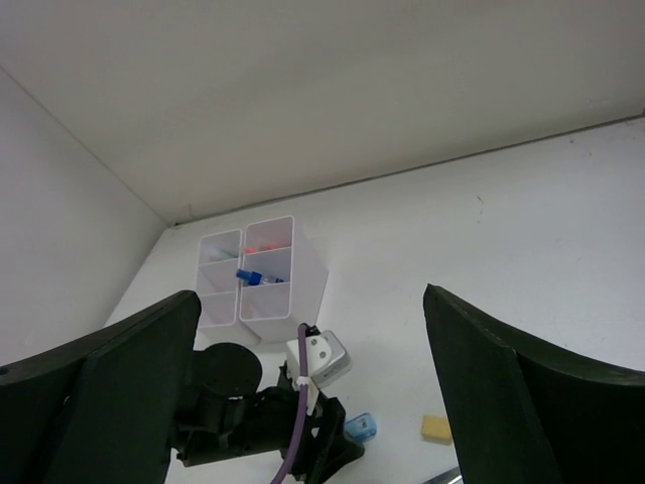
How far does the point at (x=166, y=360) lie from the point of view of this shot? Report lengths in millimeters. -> 118 mm
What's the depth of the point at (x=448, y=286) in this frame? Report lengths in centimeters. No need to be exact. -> 57 cm
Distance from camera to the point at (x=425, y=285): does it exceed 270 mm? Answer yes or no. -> Yes
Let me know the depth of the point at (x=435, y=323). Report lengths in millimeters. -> 133 mm
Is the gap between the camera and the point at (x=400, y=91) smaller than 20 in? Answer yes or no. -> No
